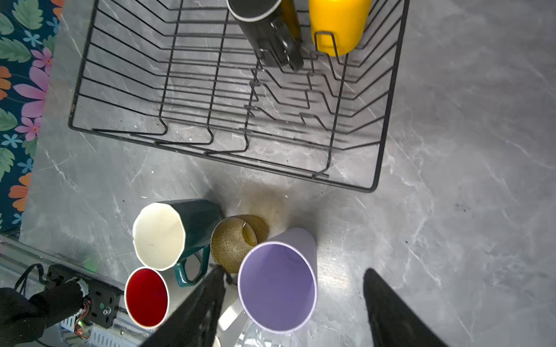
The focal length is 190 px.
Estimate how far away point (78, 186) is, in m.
0.44
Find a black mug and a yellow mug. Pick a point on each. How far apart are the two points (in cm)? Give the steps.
Black mug: at (267, 20), depth ~ 23.1 cm
Yellow mug: at (338, 17), depth ~ 23.0 cm
Difference in the image plane ~ 8.4 cm
Depth difference = 23.1 - 23.0 = 0.1 cm
Total distance = sqrt(difference in the image plane**2 + depth difference**2) = sqrt(8.4**2 + 0.1**2) = 8.4 cm
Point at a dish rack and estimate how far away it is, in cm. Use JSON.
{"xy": [176, 88], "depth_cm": 39.7}
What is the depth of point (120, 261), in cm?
40.4
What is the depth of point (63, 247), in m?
0.44
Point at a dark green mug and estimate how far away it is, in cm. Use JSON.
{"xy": [163, 245], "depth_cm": 28.6}
